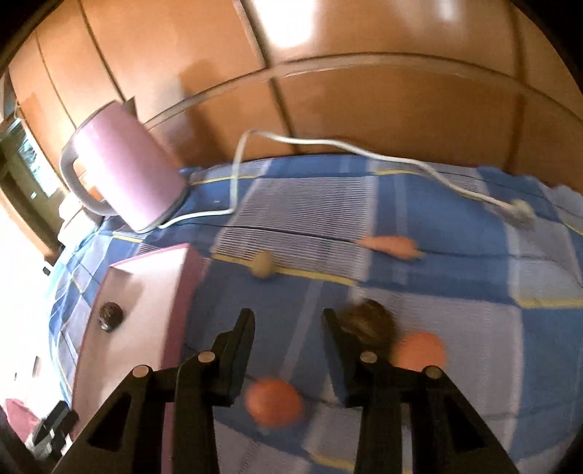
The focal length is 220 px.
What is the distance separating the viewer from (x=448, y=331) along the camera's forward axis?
14.2cm

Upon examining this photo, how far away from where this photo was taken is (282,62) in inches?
9.38

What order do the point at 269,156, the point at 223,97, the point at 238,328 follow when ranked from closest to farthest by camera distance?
1. the point at 238,328
2. the point at 223,97
3. the point at 269,156

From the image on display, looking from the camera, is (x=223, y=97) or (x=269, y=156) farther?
(x=269, y=156)

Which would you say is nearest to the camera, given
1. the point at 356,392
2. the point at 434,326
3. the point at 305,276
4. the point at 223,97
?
the point at 356,392

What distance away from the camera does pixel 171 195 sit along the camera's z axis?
0.339 m

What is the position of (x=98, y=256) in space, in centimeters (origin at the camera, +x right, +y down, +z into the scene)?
(-44.8, 0.4, 39.2)

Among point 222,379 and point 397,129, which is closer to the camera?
point 222,379

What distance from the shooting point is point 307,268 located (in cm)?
21.8

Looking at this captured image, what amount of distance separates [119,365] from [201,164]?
429 mm

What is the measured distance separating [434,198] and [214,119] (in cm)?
38.7

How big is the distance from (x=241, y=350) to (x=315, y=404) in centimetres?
9.9

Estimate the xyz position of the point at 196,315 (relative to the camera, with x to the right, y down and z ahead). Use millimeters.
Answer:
(-94, 64, 215)

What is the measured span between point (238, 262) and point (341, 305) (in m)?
0.121

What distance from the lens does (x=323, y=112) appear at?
289 mm

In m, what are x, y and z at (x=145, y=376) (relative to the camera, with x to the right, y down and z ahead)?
(-0.052, 0.045, 0.061)

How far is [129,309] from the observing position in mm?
244

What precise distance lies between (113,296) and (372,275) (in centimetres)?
36.2

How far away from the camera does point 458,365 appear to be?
0.403ft

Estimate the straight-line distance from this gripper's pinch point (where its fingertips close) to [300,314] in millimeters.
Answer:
66

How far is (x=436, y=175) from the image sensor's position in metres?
0.232

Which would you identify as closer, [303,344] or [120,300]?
[303,344]

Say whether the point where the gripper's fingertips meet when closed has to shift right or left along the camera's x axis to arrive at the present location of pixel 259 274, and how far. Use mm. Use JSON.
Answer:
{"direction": "left", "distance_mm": 28}

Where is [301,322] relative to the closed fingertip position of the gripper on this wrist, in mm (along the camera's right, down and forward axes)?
(12, 22, 58)

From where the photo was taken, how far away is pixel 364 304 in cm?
16.4

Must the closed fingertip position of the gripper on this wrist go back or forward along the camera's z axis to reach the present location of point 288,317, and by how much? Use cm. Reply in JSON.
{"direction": "forward", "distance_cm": 6.4}

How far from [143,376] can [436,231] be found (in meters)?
0.259
